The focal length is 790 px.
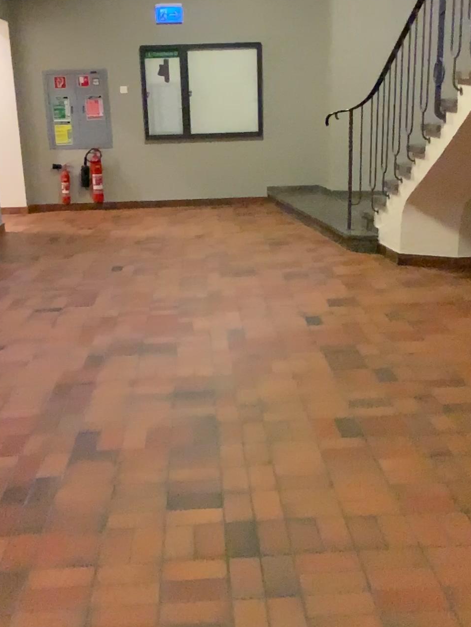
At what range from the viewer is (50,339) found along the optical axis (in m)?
4.75

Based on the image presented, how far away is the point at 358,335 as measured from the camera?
4624 millimetres

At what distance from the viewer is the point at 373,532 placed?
101 inches

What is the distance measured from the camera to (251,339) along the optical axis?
15.2ft

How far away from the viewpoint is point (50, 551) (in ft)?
8.31

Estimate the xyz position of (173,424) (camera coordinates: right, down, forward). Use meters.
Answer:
(-0.27, 0.49, 3.47)

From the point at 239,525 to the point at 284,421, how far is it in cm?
88

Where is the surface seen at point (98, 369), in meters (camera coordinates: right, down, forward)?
(-0.73, 0.30, 4.21)

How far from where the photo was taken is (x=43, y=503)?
9.29 ft

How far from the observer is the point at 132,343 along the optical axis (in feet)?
15.2

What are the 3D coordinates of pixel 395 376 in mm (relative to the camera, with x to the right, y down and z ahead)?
(798, 315, 3954)

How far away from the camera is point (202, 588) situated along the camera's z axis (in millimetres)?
2321

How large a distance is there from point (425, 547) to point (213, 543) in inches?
26.1

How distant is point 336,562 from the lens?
7.94 ft
